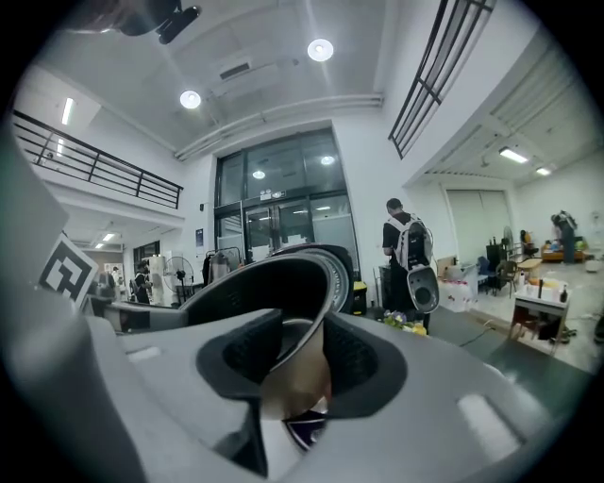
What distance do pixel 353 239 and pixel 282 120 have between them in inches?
138.99

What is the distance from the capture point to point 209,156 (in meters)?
3.399

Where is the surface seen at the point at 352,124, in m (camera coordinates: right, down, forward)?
(1.209, -2.906, 2.809)

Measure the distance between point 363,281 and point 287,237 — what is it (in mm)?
1856

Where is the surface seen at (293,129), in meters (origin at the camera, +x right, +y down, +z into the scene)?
(-0.271, -2.964, 3.179)

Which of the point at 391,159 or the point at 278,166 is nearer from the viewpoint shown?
the point at 391,159

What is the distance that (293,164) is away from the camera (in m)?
3.332

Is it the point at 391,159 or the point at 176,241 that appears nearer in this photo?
the point at 391,159

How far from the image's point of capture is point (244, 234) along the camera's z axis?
3290 millimetres

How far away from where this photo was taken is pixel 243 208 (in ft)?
10.942

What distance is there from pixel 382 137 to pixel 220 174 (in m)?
4.516

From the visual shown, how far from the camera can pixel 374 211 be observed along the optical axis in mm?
2622

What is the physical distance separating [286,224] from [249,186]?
1.530 metres

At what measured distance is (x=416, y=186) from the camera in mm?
2458

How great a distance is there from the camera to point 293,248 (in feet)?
1.236

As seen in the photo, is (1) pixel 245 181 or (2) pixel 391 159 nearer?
(2) pixel 391 159

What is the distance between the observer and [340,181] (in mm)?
3025

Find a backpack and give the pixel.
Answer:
(408,250)
